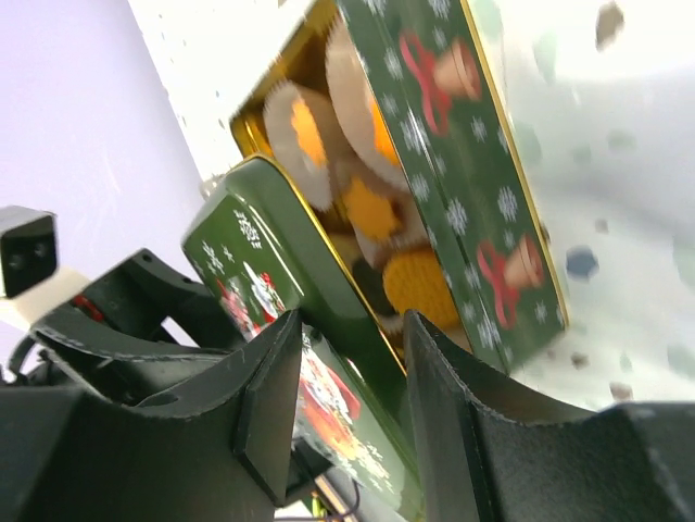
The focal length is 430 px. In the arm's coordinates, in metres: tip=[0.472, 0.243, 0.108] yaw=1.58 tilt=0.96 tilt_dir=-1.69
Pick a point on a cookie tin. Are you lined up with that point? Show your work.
Cookie tin: pixel (478, 185)
Spot straight below the gripper: (352, 319)
Error right in the image ≈ -0.009 m (as if seen from straight overhead; perspective puts the point's pixel right of the landing spot)
Error up in the image ≈ 0.026 m
Image right, in the arm's axes = (cos(yaw), sin(yaw)) = (cos(1.58), sin(1.58)) = (-0.009, 1.000)
Image up, in the arm's axes = (-sin(yaw), cos(yaw)) = (-1.000, -0.009)
Move = error right · image right + error up · image up = -0.009 · (-0.009, 1.000) + 0.026 · (-1.000, -0.009) = (-0.026, -0.009) m
New position = tip + move = (0.472, 0.243) + (-0.026, -0.009) = (0.446, 0.234) m
Distance to move = √((-0.026)² + (-0.009)²) = 0.028 m
Lined up (within 0.02 m)? 0.028 ≥ 0.02, so no
